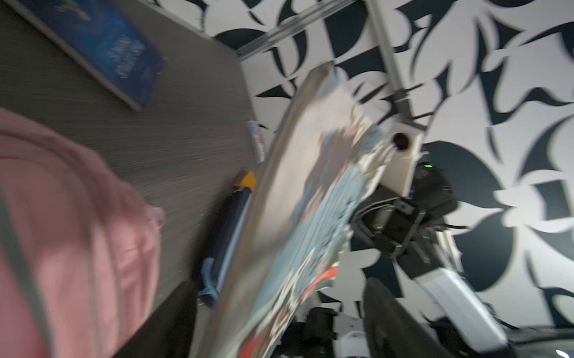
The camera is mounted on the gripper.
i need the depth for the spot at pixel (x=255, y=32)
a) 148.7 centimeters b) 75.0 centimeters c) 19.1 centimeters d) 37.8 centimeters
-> b
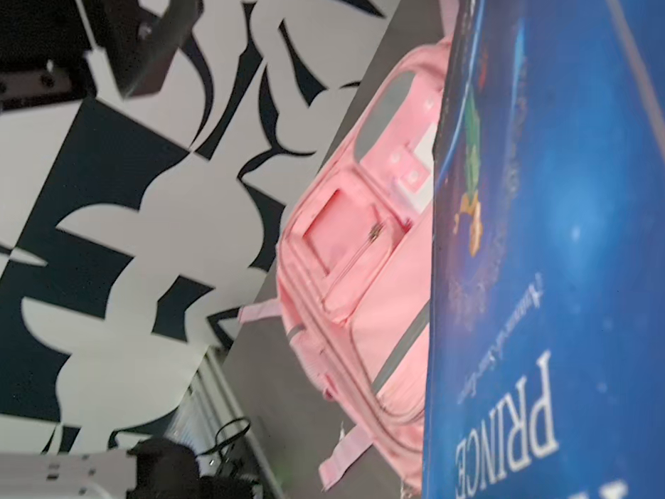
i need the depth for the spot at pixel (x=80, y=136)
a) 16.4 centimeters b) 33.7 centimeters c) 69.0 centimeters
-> c
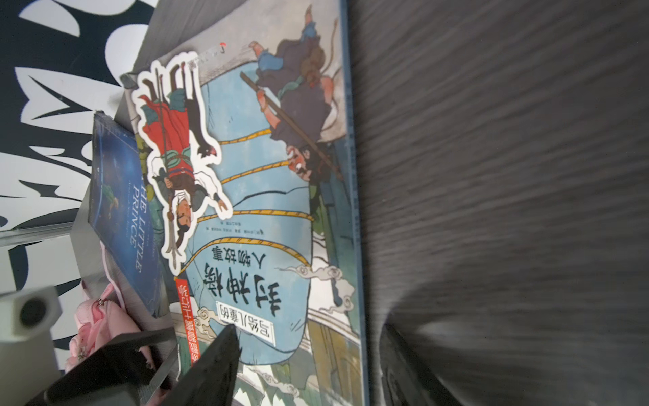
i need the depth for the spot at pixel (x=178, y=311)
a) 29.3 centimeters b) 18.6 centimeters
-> b
